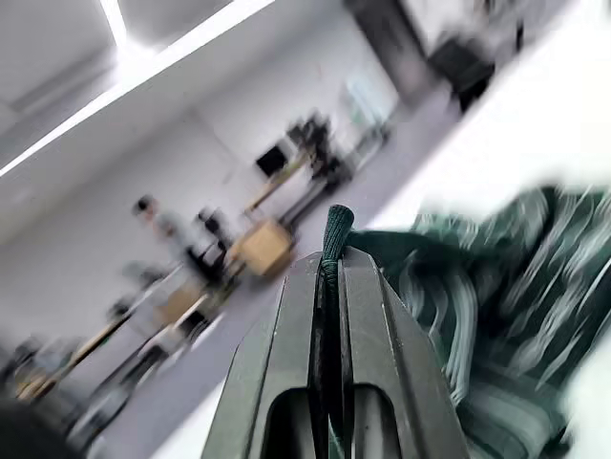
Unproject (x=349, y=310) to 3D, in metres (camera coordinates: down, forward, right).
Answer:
(0.015, 0.065, 0.008)

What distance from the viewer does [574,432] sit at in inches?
6.52

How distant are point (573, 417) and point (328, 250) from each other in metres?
0.20

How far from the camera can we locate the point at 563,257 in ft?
0.77

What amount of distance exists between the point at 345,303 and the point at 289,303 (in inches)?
0.52

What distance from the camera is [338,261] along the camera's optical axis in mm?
83

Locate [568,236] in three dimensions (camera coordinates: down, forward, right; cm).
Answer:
(-0.6, 24.6, 21.6)

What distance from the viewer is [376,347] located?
0.190ft

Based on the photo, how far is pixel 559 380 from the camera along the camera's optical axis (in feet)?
0.62

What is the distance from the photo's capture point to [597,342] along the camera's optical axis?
189 mm

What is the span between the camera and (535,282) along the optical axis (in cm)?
23.3

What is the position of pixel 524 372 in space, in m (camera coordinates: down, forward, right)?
(0.090, 0.202, 0.146)

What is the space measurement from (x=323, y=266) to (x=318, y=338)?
0.94 inches

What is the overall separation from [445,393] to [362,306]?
2.3 cm

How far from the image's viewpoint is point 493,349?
0.22 m

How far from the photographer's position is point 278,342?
0.06 meters
